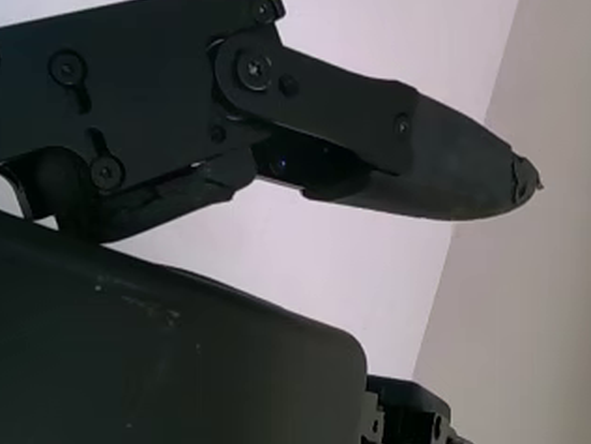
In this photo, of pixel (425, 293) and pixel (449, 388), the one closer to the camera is pixel (425, 293).
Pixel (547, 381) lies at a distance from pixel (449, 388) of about 10.5 cm.
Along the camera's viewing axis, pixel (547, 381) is 79.3 cm out.
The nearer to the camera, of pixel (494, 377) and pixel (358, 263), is pixel (358, 263).
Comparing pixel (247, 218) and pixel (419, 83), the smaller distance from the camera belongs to pixel (247, 218).
